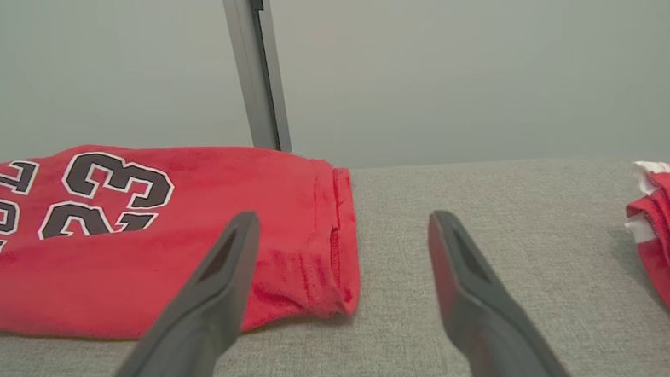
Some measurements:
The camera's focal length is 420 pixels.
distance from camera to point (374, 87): 634 mm
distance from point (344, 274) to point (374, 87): 457 mm
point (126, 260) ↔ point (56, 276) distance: 39 mm
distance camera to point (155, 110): 677 mm
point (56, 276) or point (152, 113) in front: point (56, 276)
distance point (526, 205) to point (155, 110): 587 mm
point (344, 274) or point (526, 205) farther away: point (526, 205)
